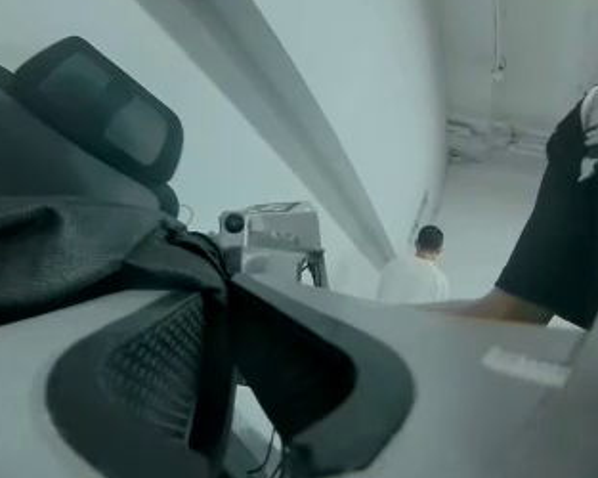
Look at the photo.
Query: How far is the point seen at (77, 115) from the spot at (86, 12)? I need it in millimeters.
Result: The distance is about 245 mm.
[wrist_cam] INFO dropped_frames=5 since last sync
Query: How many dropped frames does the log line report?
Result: 5 frames
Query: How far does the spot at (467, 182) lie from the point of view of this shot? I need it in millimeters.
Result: About 3607 mm.
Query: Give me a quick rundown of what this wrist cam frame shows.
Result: Tilted, bluish view of a pale indoor space, with two dark gripper-like jaws up close and a pale surface around them. Black material and a dark rounded panel are on the left, with a boxy grey device behind the jaws. A dark-haired person in a white top is in the background, and part of someone in dark clothing shows at the right edge.
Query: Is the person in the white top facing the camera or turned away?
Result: They're turned away from the camera.
